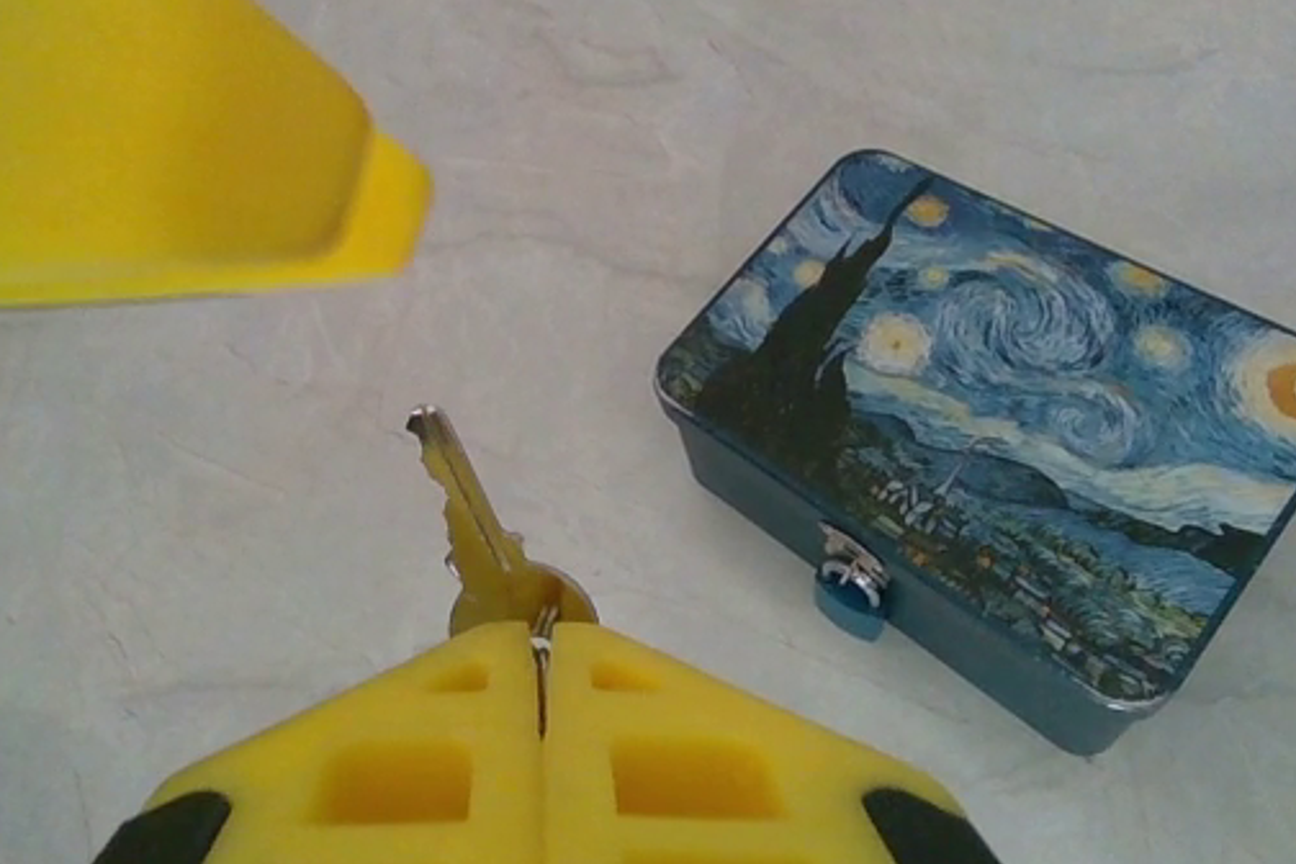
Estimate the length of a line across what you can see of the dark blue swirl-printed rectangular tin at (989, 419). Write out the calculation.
Real span ~ 14.7 cm
Edge pixels: (869, 628), (1092, 243)
Apparent span = sqrt((1092 - 869)**2 + (628 - 243)**2) = 445 px
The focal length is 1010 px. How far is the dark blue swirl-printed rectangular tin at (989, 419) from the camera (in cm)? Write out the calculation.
Depth = focal length * real span / apparent span = 1010 * 14.7 / 445 = 33.4 cm
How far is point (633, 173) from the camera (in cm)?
50.3
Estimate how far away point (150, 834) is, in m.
0.061
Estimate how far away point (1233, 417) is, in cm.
28.8
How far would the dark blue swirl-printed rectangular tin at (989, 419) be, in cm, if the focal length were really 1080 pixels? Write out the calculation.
Depth = focal length * real span / apparent span = 1080 * 14.7 / 445 = 35.7 cm
